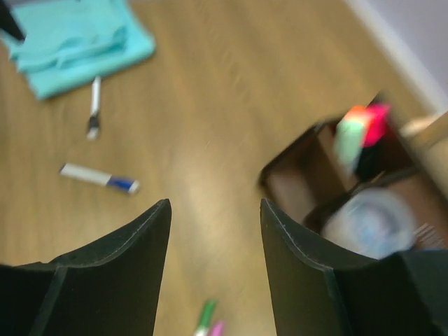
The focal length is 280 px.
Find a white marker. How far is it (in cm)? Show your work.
Position in the image: (127, 185)
Edges: (61, 167), (138, 188)
Size in the image = √((138 − 61)² + (188 − 167)²) = 80 px
Actual size ≈ 11.4 cm
Depth = focal length × actual size / size in the image = 280 × 11.4 / 80 = 39.9 cm
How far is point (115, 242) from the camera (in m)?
0.089
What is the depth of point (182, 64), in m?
0.483
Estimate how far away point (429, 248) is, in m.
0.237
